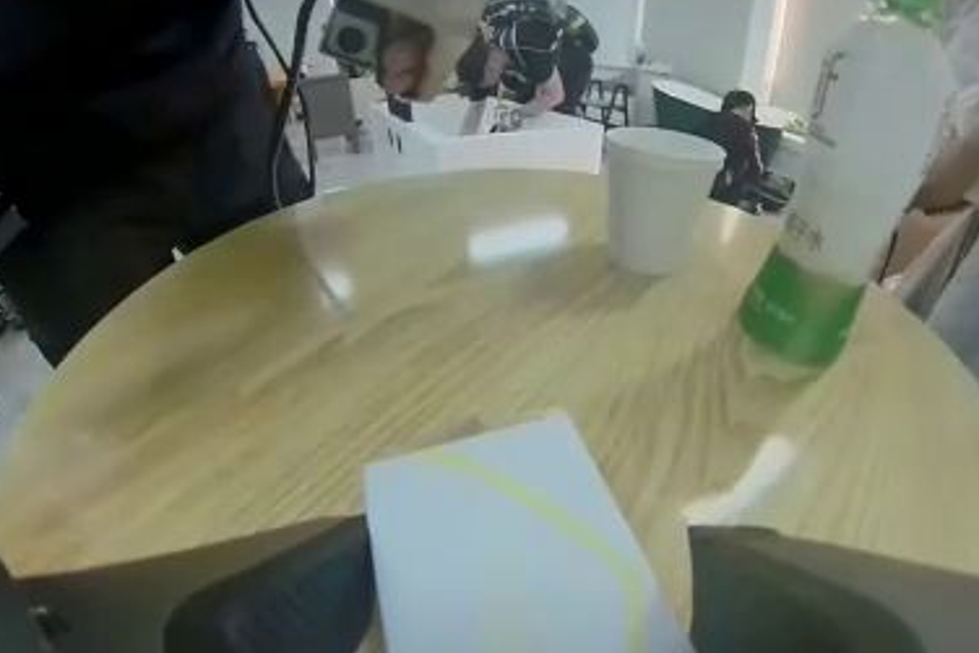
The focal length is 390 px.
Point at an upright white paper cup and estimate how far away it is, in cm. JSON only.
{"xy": [665, 201], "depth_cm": 22.1}
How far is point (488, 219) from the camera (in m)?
0.326
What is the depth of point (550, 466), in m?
0.100
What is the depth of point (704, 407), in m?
0.172
